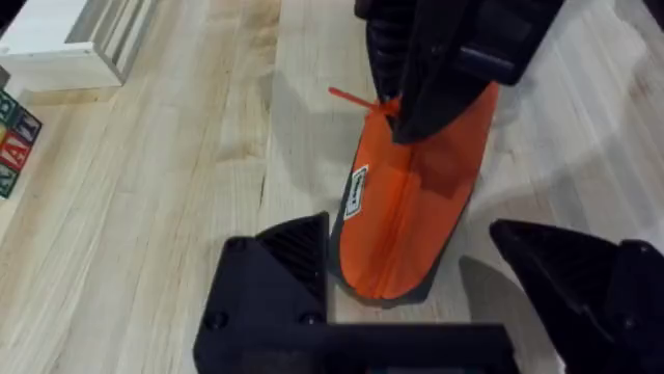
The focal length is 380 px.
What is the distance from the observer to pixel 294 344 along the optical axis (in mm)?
109

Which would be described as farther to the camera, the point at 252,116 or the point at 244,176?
the point at 252,116

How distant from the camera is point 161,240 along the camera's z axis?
31.1 centimetres

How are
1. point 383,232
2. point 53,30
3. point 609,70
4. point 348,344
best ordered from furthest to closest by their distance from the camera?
point 53,30 → point 609,70 → point 383,232 → point 348,344

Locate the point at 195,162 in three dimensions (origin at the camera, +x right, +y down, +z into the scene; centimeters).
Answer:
(-12.2, -2.6, 34.6)

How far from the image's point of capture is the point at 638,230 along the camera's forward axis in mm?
272

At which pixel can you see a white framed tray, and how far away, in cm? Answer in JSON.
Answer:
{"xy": [63, 51], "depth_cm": 36.9}

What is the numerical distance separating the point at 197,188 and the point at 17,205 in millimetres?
172

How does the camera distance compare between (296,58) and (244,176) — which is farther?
(296,58)

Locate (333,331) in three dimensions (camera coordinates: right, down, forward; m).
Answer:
(0.001, 0.040, 0.109)

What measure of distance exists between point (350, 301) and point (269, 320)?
6.14 inches

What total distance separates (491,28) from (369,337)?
10.0cm

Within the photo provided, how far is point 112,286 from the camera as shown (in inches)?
11.65

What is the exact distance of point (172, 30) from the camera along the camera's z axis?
447mm

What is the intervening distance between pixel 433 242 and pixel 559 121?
0.182 m

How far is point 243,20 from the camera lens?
0.440 m

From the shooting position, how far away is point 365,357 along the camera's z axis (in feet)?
0.336

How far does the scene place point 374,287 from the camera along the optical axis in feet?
0.764
